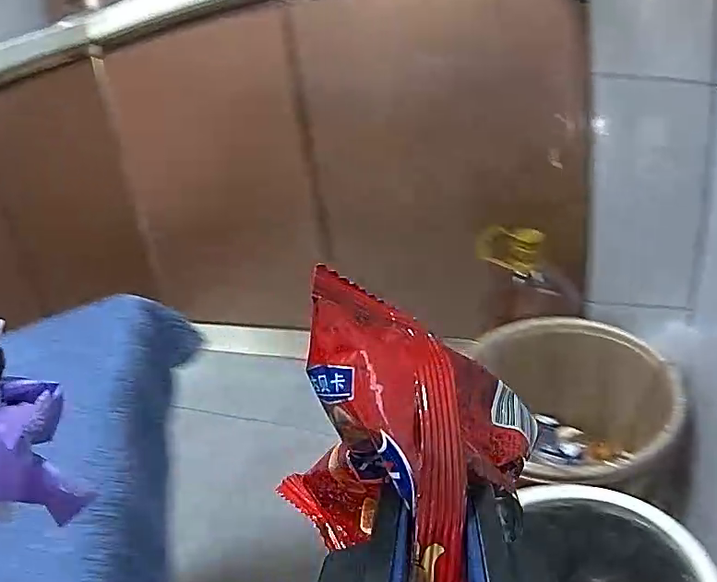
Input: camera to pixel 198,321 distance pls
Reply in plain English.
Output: The camera is 1242 mm from pixel 198,321.
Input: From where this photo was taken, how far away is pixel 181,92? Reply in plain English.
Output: I'd say 956 mm.
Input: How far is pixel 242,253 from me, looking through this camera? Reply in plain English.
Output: I'd estimate 1089 mm.
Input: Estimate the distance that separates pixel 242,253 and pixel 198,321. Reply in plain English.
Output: ~245 mm
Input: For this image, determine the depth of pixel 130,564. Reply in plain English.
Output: It's 298 mm away.
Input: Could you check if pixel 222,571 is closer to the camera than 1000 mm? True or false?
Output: true
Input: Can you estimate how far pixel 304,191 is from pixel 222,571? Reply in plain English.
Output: I get 629 mm.
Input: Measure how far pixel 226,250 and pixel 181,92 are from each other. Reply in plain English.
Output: ~322 mm
